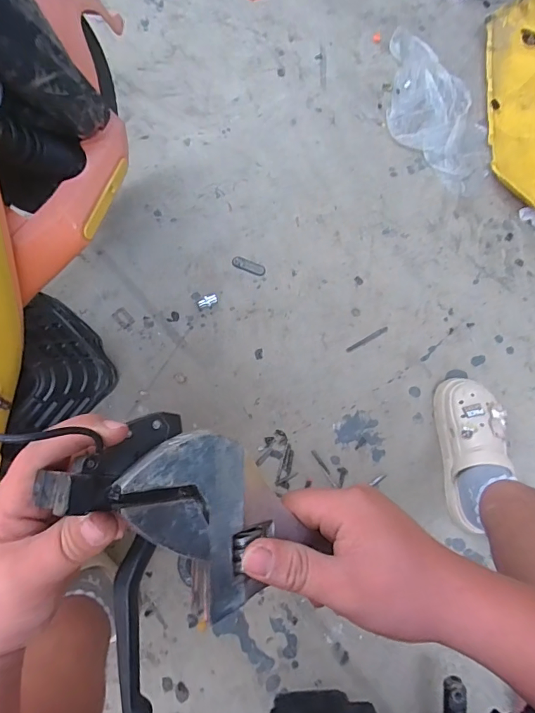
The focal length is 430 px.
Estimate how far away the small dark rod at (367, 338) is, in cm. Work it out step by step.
Endpoints: (346, 352), (387, 327)
Physical size: about 9.6 cm
Apparent size = sqrt((387 - 346)^2 + (352 - 327)^2) = 48 px
Depth = focal length * physical size / apparent size = 430 * 9.6 / 48 = 86.0 cm
